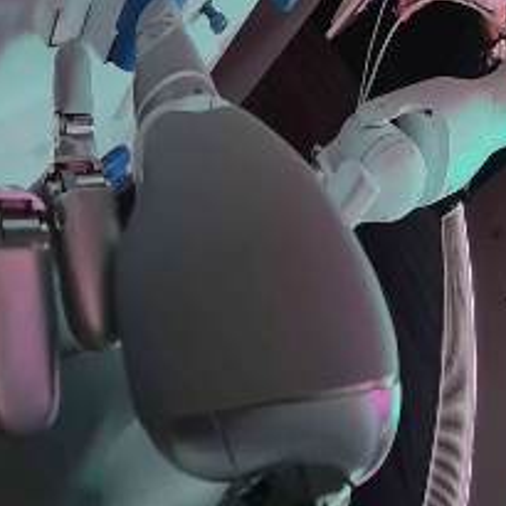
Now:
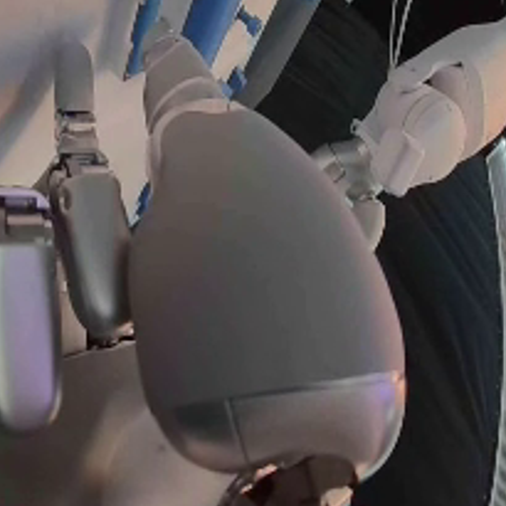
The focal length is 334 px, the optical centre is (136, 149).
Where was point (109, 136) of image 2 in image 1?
[38, 110]
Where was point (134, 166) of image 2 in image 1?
hidden
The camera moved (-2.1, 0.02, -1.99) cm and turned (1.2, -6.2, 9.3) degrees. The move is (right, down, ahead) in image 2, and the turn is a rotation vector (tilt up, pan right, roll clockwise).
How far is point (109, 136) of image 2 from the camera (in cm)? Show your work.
Match in image 1: (38, 110)
Lens distortion: too large to triangulate
Depth by eye ≈ 21.5 cm
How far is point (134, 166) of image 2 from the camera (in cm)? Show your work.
Match in image 1: hidden, so can't triangulate
Depth by eye ≈ 28.5 cm
